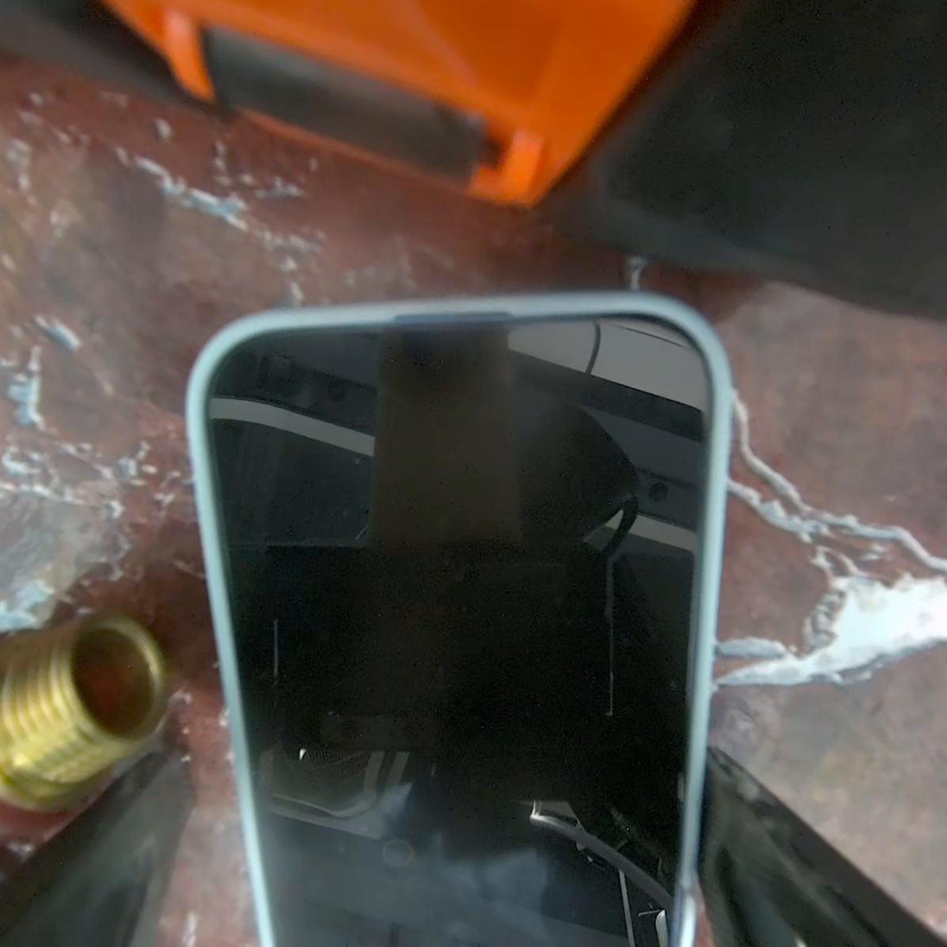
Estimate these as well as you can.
The TCP must translate sideways to align with the brown tap fitting, by 5.6 cm left.
Measured from the camera, the brown tap fitting is 7.0 cm away.
In the end effector frame, the vertical misalignment between the approach axis and the brown tap fitting is 2.6 cm up.
